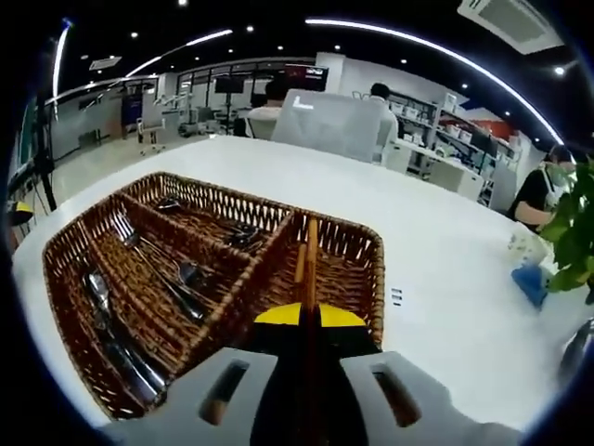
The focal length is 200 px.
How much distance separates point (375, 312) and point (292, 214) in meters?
0.127

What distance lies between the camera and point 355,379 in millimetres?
48

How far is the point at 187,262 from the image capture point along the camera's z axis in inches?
6.78

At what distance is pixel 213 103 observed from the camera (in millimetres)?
4204

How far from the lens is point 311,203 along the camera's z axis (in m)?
0.336

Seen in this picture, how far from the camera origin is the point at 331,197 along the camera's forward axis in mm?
372

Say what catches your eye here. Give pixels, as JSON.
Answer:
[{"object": "thin brown-handled utensil", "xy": [311, 255]}, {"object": "fork", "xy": [126, 228]}, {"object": "green plant", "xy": [577, 228]}]

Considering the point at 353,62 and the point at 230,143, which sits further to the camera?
the point at 353,62

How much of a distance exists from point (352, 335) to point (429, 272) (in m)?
0.209

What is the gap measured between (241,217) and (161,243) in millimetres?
108

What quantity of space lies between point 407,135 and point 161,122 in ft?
16.903

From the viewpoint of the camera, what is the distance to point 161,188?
265 mm

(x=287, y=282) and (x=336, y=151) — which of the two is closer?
(x=287, y=282)

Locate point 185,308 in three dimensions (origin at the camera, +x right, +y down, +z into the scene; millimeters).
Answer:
(-105, 79, 132)

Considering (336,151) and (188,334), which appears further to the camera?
(336,151)

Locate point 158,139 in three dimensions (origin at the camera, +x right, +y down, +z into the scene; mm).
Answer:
(-3081, -1599, 2979)

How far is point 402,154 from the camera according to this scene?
223.1 centimetres

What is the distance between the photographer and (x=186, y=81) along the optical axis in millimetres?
3818
